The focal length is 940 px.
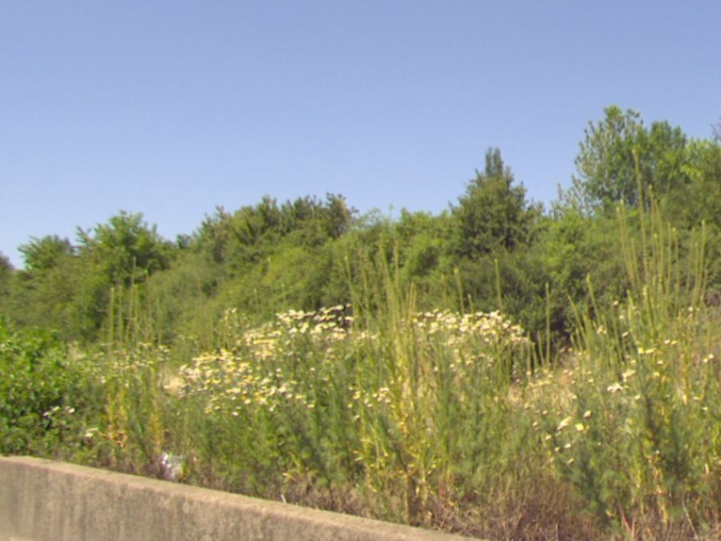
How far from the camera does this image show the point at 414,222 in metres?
45.6

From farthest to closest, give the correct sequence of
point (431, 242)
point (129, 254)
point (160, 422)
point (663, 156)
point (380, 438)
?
point (129, 254), point (431, 242), point (663, 156), point (160, 422), point (380, 438)

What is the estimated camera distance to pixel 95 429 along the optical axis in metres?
6.38

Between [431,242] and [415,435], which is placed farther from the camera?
[431,242]

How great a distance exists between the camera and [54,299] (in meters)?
72.0

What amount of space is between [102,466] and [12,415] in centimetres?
122

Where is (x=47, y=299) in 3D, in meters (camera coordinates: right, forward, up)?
(-22.01, 73.98, -2.21)

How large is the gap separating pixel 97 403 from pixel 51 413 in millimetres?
715

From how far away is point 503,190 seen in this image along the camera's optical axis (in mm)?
40500

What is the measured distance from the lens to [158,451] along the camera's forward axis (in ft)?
18.9

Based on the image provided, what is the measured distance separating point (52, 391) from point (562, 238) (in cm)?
2902

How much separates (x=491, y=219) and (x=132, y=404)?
35.9m

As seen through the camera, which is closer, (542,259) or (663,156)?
(542,259)

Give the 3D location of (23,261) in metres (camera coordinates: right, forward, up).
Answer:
(-25.99, 81.74, 0.50)

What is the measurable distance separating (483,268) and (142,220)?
138 ft

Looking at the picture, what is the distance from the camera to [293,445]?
528 cm

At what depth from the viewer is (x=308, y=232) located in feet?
158

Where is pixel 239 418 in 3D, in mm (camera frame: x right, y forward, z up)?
(-594, 5008, -740)

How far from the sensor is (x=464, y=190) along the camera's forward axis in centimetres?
4139

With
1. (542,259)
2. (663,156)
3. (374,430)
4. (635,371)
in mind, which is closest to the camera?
(635,371)

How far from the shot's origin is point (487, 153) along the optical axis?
144 ft

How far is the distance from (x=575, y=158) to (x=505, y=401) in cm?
4729

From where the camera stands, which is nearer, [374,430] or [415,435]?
[374,430]
